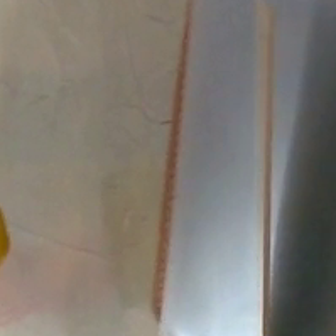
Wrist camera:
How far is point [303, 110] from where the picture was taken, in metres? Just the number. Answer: 0.121
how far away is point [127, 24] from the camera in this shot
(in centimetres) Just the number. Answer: 19.2
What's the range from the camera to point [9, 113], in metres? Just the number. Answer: 0.255
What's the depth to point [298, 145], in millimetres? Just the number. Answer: 120
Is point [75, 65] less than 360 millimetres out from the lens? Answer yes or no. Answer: yes
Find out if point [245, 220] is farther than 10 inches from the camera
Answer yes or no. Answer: no
